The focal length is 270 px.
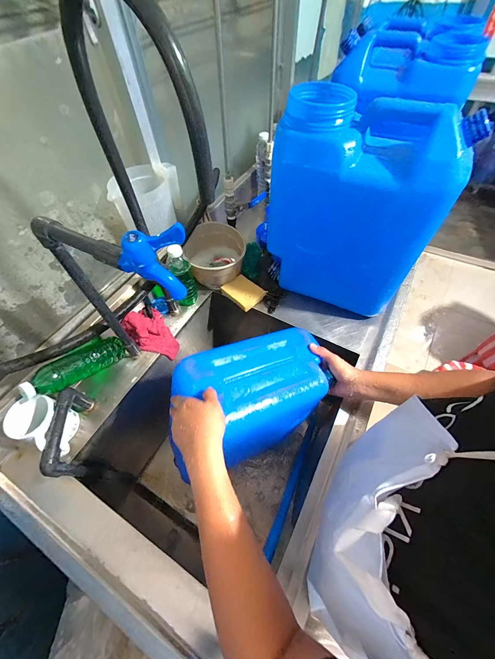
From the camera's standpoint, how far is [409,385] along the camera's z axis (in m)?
0.476

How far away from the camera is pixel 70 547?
45.3 cm

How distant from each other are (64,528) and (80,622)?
0.140 meters

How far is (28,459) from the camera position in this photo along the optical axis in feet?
1.725

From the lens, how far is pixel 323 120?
42.8 cm

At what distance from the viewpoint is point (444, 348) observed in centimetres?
181.2

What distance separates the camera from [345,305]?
0.680m

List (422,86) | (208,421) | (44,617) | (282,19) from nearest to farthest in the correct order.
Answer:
1. (208,421)
2. (44,617)
3. (422,86)
4. (282,19)

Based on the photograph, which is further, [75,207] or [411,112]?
[75,207]

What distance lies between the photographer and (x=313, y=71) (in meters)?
1.066

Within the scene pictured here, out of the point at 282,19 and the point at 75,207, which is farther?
the point at 282,19

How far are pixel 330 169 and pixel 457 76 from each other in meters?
0.469

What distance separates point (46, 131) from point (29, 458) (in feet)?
2.054

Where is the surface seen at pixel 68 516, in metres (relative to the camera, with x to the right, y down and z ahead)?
(-0.319, 0.334, 0.475)

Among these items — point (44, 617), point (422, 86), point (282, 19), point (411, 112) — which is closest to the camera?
point (411, 112)

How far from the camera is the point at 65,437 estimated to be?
1.767 feet

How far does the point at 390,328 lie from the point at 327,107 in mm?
484

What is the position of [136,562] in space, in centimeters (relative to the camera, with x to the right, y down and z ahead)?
(-18.4, 38.7, 44.0)

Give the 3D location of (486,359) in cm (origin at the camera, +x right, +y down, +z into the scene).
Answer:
(119.1, 15.0, 132.2)

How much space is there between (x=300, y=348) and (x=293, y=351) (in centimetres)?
1.8

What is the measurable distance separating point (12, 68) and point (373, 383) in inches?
31.76

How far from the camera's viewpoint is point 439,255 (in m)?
2.076
